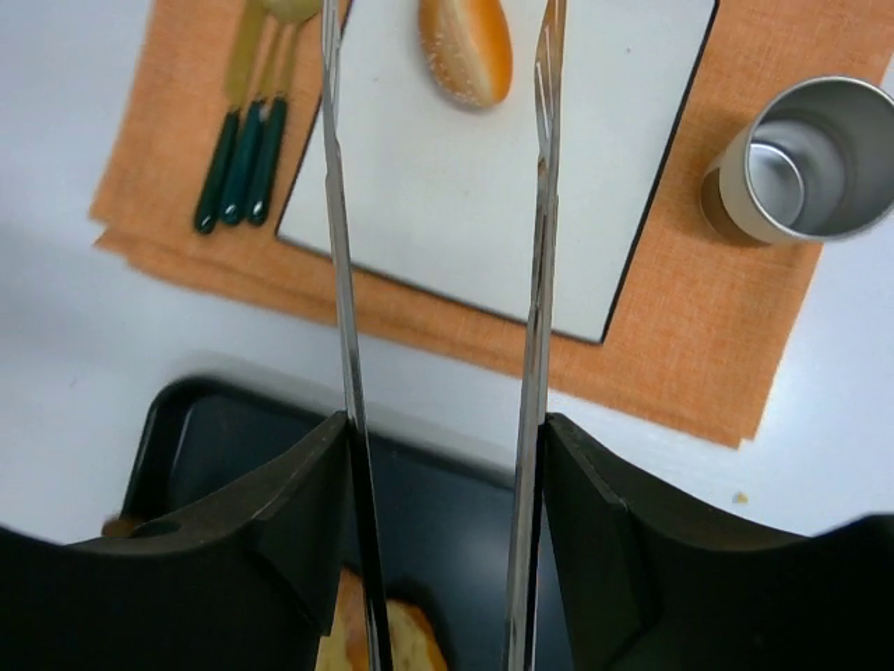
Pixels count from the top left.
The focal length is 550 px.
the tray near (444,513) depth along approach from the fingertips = 7.5 cm.
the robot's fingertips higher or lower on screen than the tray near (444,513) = Higher.
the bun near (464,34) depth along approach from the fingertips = 23.4 cm.
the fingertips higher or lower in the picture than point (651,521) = Higher.
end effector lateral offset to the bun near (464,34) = 0.9 cm right.
